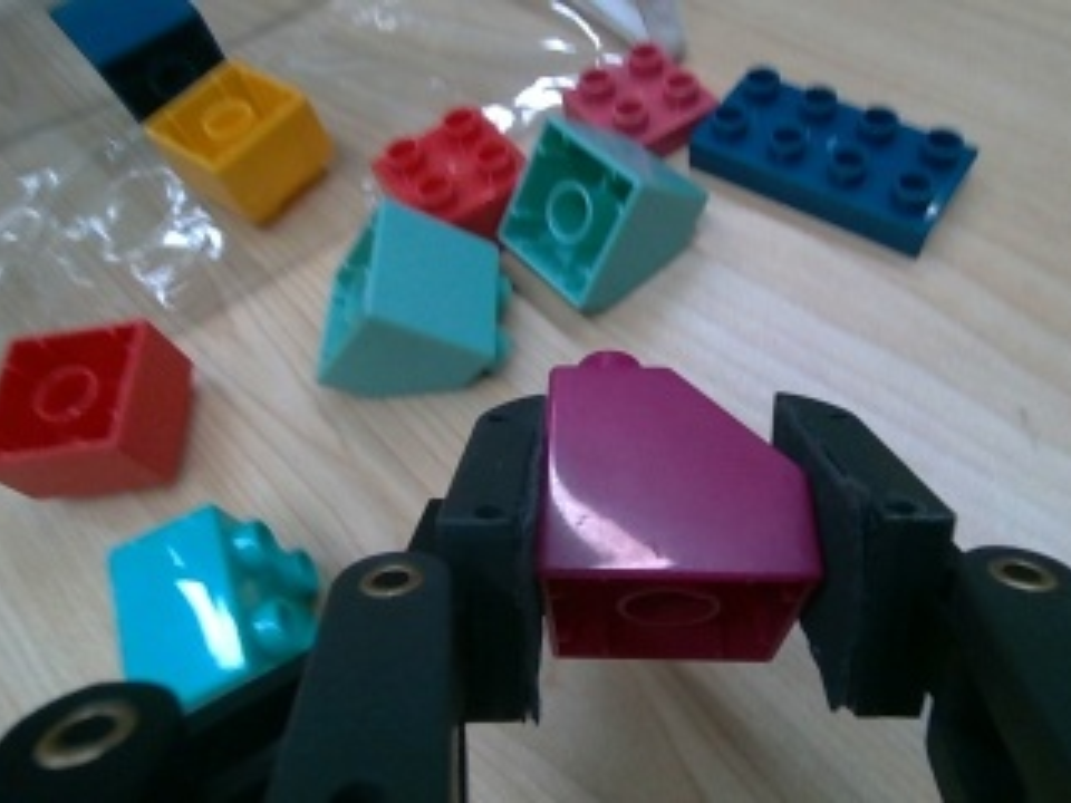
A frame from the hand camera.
farther target (the magenta block near (674,550), the blue block near (868,172)) ... the blue block
the blue block near (868,172) overall length ... 6.0 cm
